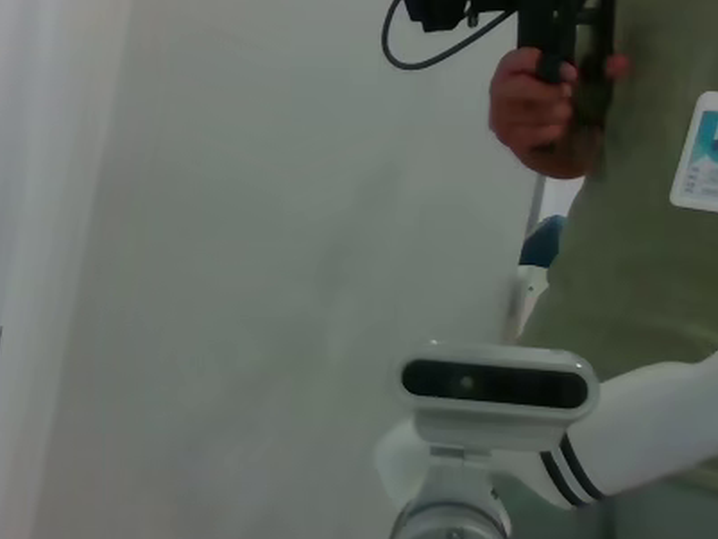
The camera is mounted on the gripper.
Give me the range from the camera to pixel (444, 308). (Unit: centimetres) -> around 163 cm
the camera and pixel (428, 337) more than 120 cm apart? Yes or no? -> yes
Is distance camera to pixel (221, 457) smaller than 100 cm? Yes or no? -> no
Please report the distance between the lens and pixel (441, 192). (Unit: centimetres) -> around 164 cm
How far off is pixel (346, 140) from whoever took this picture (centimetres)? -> around 161 cm
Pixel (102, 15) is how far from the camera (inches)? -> around 54 in
